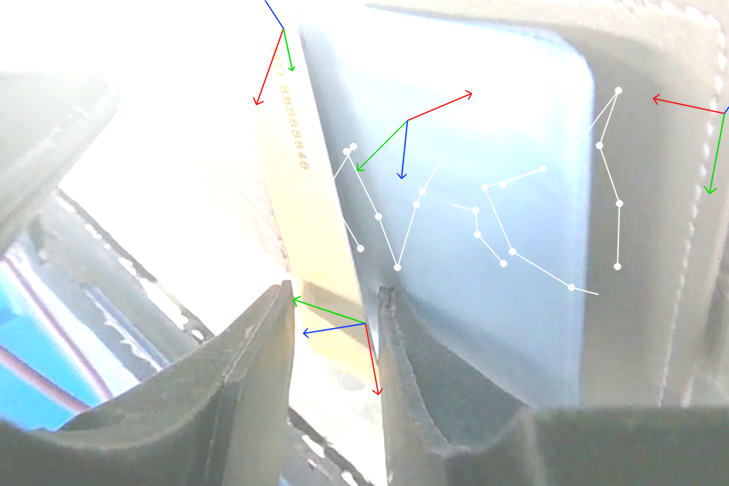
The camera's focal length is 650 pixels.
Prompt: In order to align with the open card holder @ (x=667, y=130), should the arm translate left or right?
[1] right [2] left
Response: 1

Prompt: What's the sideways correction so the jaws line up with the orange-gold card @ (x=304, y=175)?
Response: 0.5 cm left

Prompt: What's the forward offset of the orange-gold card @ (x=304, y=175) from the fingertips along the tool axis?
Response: 1.0 cm

